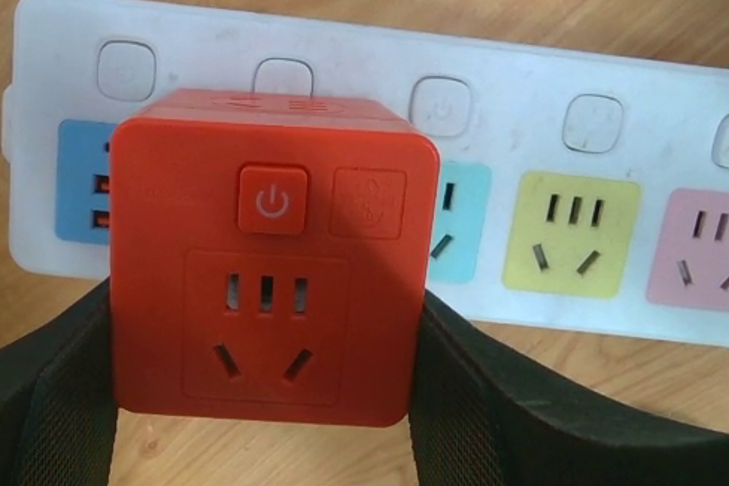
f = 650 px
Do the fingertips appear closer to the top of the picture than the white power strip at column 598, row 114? No.
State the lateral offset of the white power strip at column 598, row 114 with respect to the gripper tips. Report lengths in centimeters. Maybe 8.7 centimeters right.
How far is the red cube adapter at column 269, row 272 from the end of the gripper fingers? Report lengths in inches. Distance is 1.2 inches.
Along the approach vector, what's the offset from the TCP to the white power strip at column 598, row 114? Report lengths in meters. Looks like 0.048 meters.
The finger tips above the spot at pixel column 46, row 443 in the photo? Yes.
